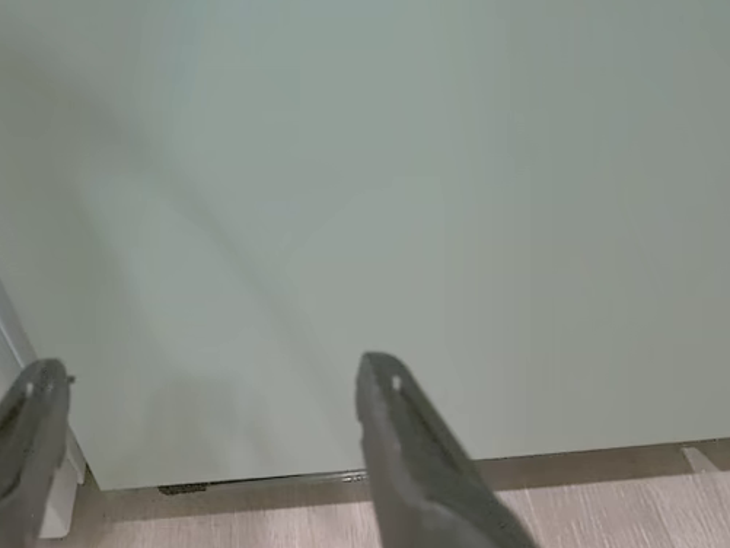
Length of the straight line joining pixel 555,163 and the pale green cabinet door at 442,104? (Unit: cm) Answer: approx 5.6 centimeters
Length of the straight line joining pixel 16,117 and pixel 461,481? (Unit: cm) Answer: approx 20.4 centimeters
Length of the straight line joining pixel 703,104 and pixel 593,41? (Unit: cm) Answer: approx 5.5 centimeters
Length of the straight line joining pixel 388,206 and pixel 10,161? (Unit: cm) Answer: approx 14.5 centimeters
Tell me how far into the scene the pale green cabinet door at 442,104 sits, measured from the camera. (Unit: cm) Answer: Maybe 25.7 centimeters.
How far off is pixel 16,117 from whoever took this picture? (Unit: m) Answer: The camera is 0.225 meters from pixel 16,117.
